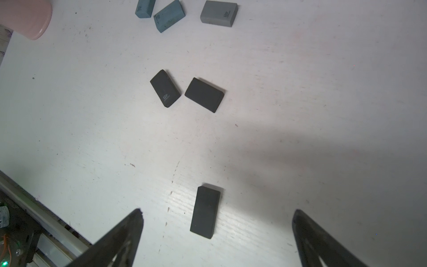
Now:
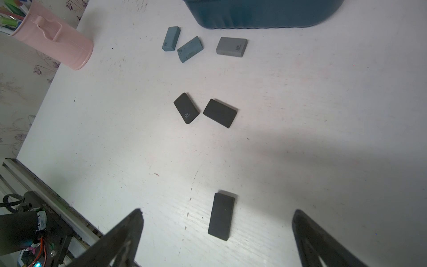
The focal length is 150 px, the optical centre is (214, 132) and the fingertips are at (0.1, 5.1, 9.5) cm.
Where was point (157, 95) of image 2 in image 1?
[131, 72]
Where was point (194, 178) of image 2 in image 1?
[176, 170]
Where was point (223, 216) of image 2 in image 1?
[207, 212]
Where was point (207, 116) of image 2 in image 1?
[189, 98]
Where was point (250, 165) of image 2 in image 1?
[238, 155]
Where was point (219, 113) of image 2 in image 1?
[204, 95]
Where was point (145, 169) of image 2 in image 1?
[120, 160]
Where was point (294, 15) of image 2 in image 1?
out of view
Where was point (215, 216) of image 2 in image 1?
[198, 212]
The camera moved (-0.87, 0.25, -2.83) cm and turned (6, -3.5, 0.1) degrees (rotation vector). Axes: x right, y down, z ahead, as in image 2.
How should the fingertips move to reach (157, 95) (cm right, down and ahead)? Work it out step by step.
Same point in image 1: (131, 72)
Lens distortion: small
Without the rotation = (131, 72) rotated by (-6, 3.5, -0.1) degrees = (145, 91)
Shift in x = 145 - 157 = -12 px
Pixels from centre = 145 - 214 = -69 px
Depth = (focal length * move right - pixels from centre * move ahead) / shift = (150 * (-0.87) - (-69) * (-2.83)) / (-12) = (-130.5 - 195.27) / (-12) = -325.77 / (-12) = 27.1 cm
Right of the camera ~ -10.3 cm
Down from the camera ~ -6.4 cm
From the fingertips = (right, down, depth) - fingertips = (-10.3, -6.4, 27.1) - (0.1, 5.1, 9.5) = (-10.4, -11.5, 17.6) cm
Between the fingers? no
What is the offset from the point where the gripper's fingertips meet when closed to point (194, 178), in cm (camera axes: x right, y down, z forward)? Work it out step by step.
Same point in image 1: (176, 170)
Lens distortion: small
Without the rotation = (176, 170) rotated by (-6, 3.5, -0.1) degrees = (185, 187)
Shift in x = 185 - 194 = -9 px, too small to triangulate
Depth ~ 21.4 cm
Right of the camera ~ -2.8 cm
Down from the camera ~ 6.1 cm
From the fingertips = (right, down, depth) - fingertips = (-2.8, 6.1, 21.4) - (0.1, 5.1, 9.5) = (-2.9, 1.0, 11.9) cm
Between the fingers? no
